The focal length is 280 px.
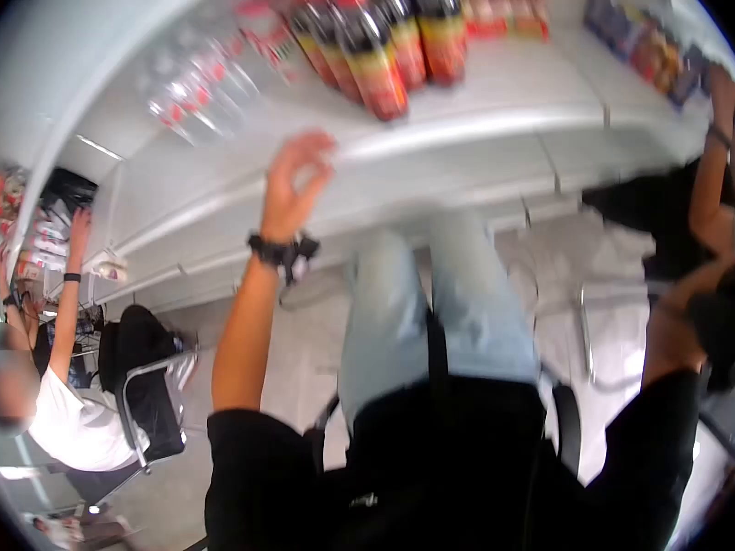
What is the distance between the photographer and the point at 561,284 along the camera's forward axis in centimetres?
95.6

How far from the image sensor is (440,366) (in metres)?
0.431

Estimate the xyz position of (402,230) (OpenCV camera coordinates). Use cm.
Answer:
(7.4, -9.5, 59.0)

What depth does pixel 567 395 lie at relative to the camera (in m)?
0.371

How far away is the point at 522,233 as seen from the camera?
94.2 centimetres

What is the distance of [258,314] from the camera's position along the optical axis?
1.132ft

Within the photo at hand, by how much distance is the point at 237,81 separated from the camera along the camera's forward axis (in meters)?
0.399

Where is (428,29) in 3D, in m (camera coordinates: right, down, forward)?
(0.081, -0.313, 0.251)

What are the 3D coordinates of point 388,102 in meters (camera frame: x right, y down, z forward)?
(0.028, -0.219, 0.308)

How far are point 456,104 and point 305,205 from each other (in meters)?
0.281

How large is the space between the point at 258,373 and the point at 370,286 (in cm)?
28.5

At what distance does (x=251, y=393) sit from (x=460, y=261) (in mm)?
426

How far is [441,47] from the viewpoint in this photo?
27.5 centimetres

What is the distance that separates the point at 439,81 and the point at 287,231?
321mm

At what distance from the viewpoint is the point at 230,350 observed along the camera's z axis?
1.086 ft

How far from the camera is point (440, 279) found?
1.814 ft

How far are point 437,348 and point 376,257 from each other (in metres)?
0.231
